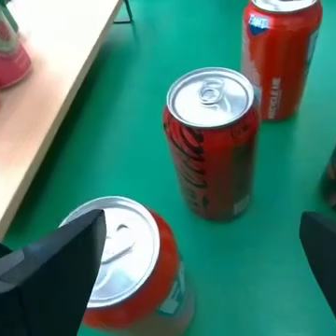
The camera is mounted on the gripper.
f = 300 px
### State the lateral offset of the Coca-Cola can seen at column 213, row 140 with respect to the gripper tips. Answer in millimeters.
11 millimeters right

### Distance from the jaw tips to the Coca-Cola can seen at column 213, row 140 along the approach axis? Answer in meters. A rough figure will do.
0.08 meters

